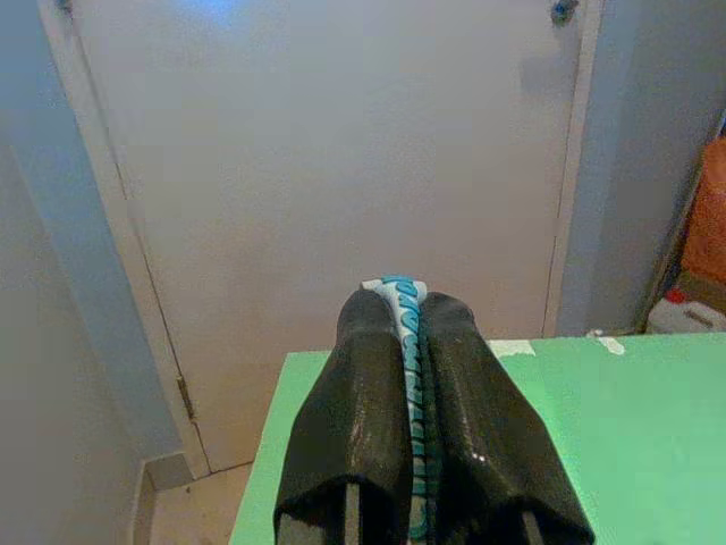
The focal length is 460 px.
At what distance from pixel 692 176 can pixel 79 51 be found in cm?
118.0

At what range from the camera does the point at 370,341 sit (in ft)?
0.237

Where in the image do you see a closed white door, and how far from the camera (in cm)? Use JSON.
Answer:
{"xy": [330, 170], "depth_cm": 81.4}

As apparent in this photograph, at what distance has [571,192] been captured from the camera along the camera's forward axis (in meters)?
0.951

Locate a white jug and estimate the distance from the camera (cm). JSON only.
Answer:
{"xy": [681, 311], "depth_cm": 97.2}

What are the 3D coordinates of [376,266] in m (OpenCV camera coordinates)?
(0.021, -0.011, 0.910)

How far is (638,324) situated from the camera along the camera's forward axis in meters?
1.140

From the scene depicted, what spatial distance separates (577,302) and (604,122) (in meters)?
0.412

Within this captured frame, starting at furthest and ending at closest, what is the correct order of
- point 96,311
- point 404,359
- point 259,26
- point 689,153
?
1. point 689,153
2. point 96,311
3. point 259,26
4. point 404,359

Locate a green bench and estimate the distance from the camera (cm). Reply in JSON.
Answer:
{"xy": [613, 420], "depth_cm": 38.7}

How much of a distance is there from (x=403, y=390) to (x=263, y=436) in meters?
0.361

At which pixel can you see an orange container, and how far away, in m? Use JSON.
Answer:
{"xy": [708, 216], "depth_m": 0.941}

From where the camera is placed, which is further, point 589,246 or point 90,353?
point 589,246

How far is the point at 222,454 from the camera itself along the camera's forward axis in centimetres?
101.1

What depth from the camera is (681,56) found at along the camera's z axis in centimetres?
89.0

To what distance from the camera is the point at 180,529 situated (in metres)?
0.910

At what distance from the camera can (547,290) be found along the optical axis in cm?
105.2

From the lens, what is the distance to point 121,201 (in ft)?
2.470

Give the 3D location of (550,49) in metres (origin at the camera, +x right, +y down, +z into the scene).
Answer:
(0.334, -0.400, 0.827)

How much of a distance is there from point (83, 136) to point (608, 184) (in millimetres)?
980

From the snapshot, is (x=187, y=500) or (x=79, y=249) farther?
(x=187, y=500)

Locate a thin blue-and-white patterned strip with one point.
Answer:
(410,342)
